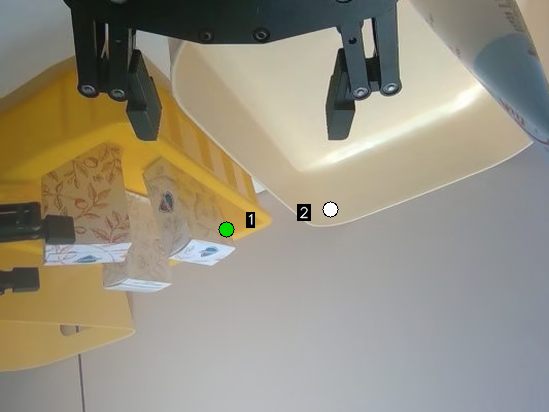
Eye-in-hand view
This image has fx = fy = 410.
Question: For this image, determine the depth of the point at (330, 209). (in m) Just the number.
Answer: 0.48

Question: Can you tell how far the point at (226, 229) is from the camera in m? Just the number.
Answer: 0.39

